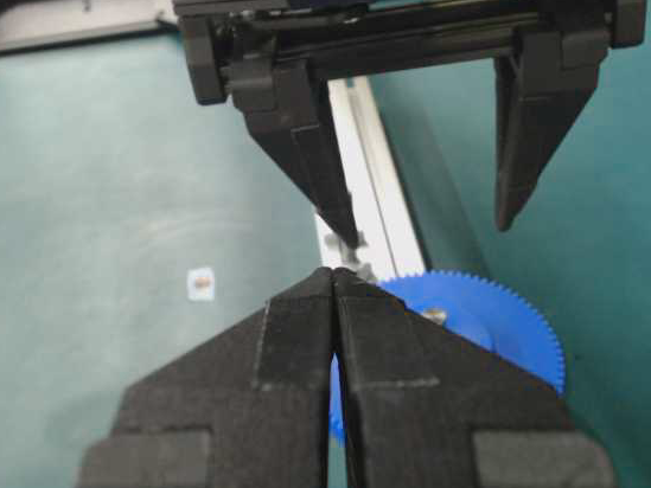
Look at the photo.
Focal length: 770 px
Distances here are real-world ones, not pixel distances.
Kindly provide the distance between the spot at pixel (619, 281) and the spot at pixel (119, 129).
18.8 inches
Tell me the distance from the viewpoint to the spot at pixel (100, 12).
38.6 inches
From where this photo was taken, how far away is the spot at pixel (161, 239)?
24.1 inches
